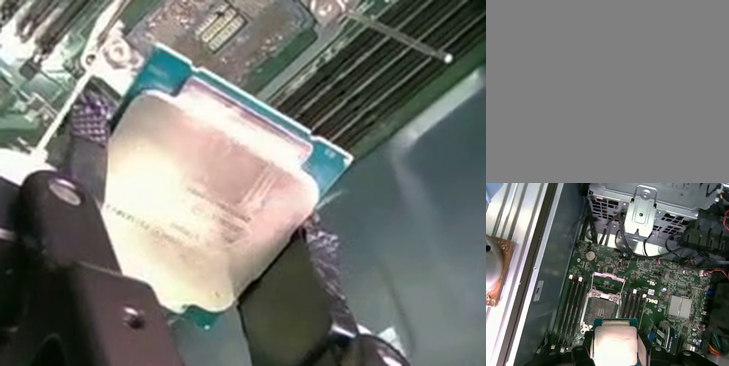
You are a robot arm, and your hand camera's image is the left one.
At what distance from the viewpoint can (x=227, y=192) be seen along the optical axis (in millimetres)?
144

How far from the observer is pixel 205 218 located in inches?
5.76

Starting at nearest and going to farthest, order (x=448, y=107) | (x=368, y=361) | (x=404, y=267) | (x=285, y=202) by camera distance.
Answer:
(x=368, y=361) < (x=285, y=202) < (x=404, y=267) < (x=448, y=107)

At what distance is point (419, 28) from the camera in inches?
12.40

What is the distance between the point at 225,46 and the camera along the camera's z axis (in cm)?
30.9

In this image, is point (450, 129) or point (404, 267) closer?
point (404, 267)

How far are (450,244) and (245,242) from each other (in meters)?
0.142

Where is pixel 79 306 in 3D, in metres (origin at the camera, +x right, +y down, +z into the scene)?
(-0.019, 0.014, 0.082)

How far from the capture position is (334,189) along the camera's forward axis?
1.137 feet

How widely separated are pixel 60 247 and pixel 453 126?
254 millimetres

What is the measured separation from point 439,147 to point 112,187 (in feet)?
0.679

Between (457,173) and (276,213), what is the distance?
16.8 cm

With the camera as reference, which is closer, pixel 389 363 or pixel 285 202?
pixel 389 363

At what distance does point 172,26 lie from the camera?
30.2 cm

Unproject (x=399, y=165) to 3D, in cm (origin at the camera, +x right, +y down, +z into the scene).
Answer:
(6.6, -0.7, 32.6)

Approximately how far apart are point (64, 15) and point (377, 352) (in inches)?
8.56

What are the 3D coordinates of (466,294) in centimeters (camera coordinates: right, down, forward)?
(7.3, 3.7, 25.0)

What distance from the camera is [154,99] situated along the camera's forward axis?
134mm

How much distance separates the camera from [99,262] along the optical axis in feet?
0.315

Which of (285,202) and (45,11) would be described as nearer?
(285,202)

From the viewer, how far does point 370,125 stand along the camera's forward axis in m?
0.333

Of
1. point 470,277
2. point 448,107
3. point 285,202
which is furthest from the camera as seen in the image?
point 448,107
